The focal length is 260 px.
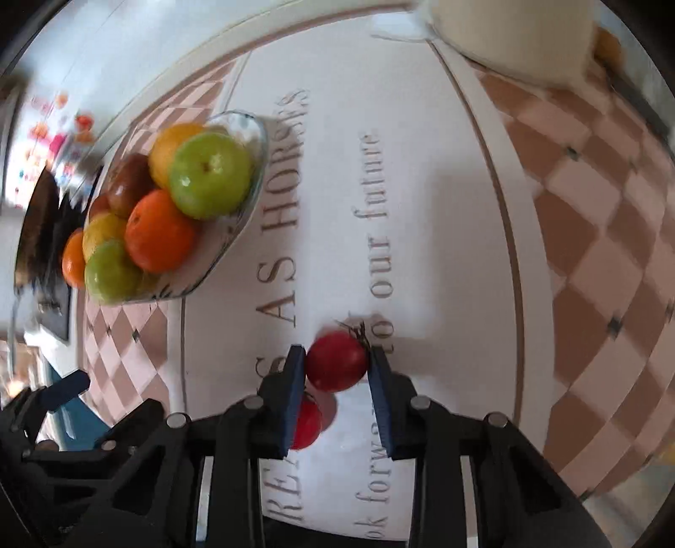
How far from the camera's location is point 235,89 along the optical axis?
223mm

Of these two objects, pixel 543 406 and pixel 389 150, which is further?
pixel 389 150

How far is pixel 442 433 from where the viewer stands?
0.062 meters

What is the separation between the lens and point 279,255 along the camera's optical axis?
160 millimetres

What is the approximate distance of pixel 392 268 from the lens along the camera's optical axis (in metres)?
0.137

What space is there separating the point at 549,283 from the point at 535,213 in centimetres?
4.2

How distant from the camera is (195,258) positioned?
0.559 ft

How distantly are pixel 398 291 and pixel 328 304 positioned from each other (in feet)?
0.127

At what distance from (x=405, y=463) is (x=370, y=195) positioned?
0.156m

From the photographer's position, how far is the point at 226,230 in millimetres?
165

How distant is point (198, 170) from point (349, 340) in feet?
0.393

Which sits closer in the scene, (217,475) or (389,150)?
(217,475)

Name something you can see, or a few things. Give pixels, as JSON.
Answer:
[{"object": "cream utensil holder", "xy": [511, 33]}]

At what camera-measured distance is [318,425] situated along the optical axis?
0.391ft

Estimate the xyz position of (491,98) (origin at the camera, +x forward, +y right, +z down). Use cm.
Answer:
(13.2, 11.8, -14.3)

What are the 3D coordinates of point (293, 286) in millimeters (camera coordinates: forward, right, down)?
(153, -25, 0)

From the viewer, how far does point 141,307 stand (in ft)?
0.667

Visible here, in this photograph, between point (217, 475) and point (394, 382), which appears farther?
point (394, 382)
